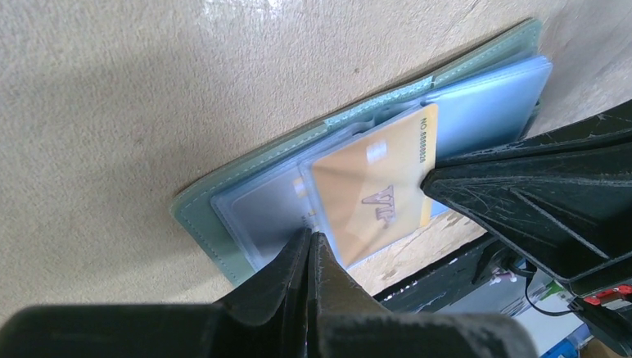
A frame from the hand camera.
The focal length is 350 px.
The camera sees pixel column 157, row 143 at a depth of 0.098 m.
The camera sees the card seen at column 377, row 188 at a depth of 0.150 m.
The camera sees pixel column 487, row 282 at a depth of 0.417 m.
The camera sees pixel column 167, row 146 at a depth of 0.100 m.
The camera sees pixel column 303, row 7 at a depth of 0.092 m.
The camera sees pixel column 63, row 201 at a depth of 0.097 m.
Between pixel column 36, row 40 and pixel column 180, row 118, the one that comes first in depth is pixel column 36, row 40.
